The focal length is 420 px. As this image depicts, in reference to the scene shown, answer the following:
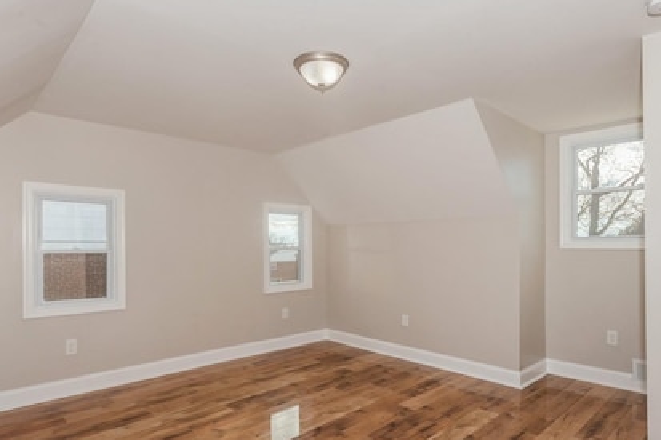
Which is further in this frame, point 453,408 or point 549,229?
point 549,229

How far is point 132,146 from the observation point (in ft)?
13.7

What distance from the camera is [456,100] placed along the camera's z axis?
3340 mm

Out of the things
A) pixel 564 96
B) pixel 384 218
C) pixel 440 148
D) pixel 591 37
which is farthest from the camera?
pixel 384 218

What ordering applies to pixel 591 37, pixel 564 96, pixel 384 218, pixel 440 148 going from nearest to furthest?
pixel 591 37, pixel 564 96, pixel 440 148, pixel 384 218

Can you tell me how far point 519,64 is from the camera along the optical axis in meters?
2.70

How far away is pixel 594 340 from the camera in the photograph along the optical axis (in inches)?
151

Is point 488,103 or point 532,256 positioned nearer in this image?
point 488,103

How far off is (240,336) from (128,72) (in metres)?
3.02

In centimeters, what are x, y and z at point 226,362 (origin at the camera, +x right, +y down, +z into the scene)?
(-113, 158, 460)

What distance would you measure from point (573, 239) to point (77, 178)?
469 cm

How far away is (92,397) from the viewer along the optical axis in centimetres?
362

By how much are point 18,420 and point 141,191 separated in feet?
6.95

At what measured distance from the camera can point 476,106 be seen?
3.35 metres

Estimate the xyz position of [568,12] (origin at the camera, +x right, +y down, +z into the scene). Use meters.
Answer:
(1.18, -1.02, 2.10)

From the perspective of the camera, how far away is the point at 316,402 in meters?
3.45

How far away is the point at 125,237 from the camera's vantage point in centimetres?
407

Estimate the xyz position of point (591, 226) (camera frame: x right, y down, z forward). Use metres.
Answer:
(2.52, 0.07, 3.98)

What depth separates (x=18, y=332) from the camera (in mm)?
3492

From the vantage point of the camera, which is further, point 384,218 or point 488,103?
point 384,218

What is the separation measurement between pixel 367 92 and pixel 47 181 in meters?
2.81

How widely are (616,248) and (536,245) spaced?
0.67 meters

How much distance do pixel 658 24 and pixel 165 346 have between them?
4.55 m
